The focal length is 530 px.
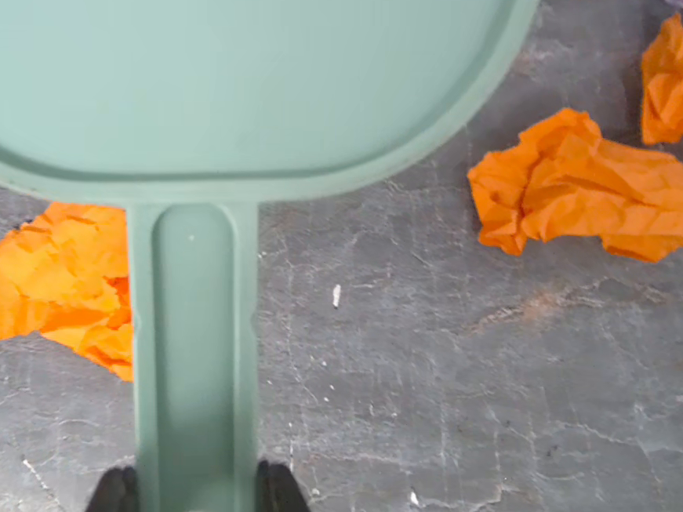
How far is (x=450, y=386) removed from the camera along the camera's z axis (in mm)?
252

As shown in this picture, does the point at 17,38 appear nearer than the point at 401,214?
Yes

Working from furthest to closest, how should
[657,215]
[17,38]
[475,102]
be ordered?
1. [657,215]
2. [475,102]
3. [17,38]

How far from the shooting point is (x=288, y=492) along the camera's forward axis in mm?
88

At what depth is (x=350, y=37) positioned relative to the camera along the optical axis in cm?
8.9

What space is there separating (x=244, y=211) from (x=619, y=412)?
0.224 m

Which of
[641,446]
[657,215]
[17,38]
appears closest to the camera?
[17,38]

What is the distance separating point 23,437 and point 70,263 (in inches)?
3.02

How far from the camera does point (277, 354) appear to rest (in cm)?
23.8

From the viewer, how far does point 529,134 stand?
249 mm

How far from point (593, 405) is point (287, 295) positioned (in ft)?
0.429

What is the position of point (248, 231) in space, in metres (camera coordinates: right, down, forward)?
(-0.016, -0.004, 0.089)

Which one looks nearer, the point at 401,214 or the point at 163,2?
the point at 163,2

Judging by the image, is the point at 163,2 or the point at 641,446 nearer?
the point at 163,2

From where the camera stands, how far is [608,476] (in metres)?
0.261

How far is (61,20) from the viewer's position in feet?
0.254

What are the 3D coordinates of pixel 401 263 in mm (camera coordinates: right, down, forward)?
(23, 2, 250)

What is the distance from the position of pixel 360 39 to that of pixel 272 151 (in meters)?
0.023

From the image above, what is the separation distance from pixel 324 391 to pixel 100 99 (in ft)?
0.596

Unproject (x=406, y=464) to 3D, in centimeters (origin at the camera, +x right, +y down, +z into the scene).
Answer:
(2.3, 8.0, 24.6)

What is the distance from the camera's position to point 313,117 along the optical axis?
0.294 feet

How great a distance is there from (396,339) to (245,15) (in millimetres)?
182

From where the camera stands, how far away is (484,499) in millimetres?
252
